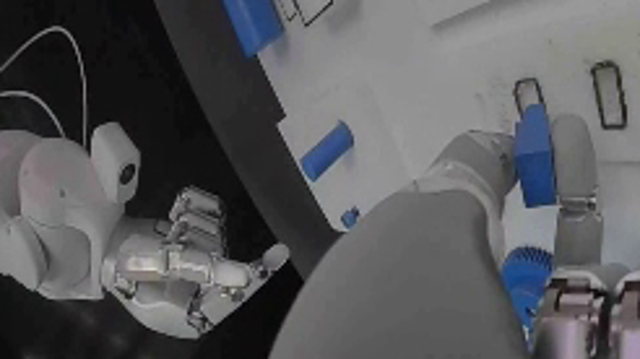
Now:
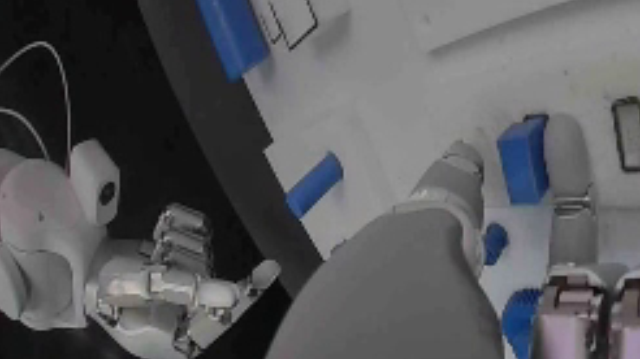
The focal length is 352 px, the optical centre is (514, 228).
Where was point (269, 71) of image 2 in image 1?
[283, 48]
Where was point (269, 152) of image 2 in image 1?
[281, 126]
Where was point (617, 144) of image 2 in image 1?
[597, 103]
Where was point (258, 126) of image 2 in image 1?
[272, 101]
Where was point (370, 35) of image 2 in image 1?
[380, 12]
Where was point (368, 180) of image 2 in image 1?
[377, 147]
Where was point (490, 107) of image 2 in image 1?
[486, 74]
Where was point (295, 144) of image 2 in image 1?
[307, 115]
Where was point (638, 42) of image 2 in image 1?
[613, 13]
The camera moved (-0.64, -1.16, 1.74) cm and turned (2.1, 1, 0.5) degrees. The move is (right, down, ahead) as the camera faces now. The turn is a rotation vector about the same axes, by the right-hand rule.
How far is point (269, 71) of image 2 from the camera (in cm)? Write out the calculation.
Match in image 1: (283, 48)
Lens distortion: too large to triangulate
Depth ≈ 22.1 cm
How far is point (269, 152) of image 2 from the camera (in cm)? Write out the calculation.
Match in image 1: (281, 126)
Lens distortion: too large to triangulate
Depth ≈ 25.8 cm
